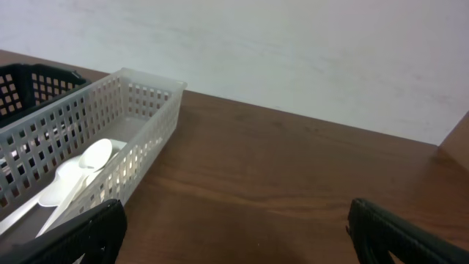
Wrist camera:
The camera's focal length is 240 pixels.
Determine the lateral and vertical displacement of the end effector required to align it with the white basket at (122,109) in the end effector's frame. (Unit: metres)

The gripper should go 0.208 meters left and 0.077 meters down.

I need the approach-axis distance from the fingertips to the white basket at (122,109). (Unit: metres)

I'd say 0.347 meters.

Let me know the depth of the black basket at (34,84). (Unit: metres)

Estimated at 0.377 meters.

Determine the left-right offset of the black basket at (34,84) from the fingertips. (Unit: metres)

Probably 0.319 meters left.

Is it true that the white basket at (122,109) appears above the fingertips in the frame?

Yes.

